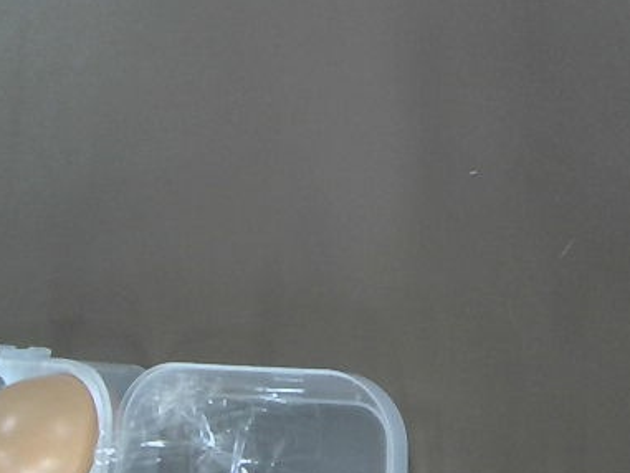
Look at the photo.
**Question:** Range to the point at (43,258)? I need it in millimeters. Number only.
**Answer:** 349

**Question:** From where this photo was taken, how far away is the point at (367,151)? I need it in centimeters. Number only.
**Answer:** 27.7

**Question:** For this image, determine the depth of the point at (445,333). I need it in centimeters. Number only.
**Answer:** 25.3

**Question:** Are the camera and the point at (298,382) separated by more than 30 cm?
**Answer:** no

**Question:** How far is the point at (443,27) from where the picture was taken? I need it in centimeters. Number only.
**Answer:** 26.9

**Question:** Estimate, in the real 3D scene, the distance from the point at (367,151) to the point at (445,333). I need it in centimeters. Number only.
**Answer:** 7.1

